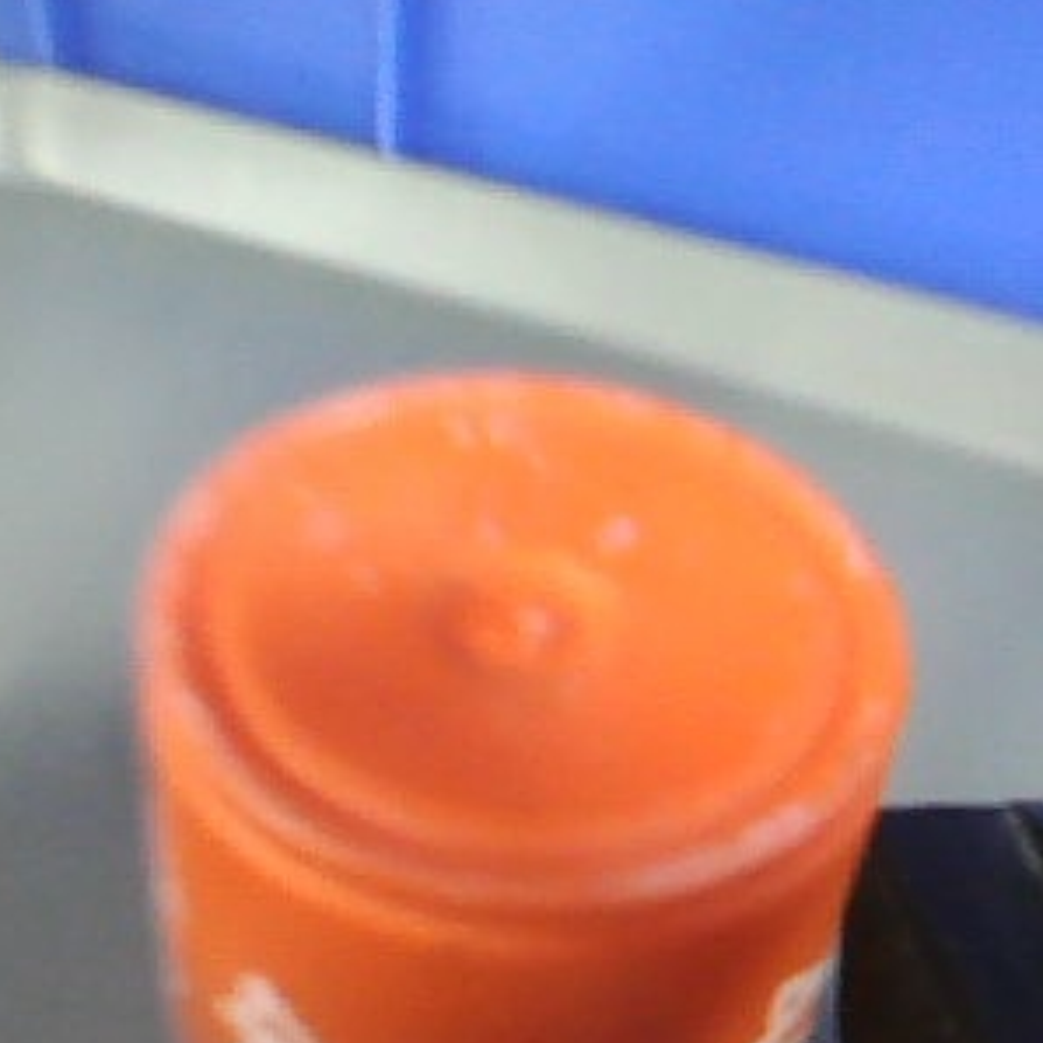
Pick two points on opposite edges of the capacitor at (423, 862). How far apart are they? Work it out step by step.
Real size ≈ 3.8 cm
Edge pixels: (155, 862), (859, 862)
Size in the image = 859 − 155 = 704 px
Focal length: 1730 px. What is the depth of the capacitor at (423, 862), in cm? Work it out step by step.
Depth = focal length × real size ÷ size in the image = 1730 × 3.8 ÷ 704 = 9.3 cm
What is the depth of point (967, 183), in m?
0.24
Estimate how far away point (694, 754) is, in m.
0.09
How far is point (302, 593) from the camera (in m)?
0.09
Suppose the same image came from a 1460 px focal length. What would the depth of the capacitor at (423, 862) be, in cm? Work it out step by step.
Depth = focal length × real size ÷ size in the image = 1460 × 3.8 ÷ 704 = 7.9 cm
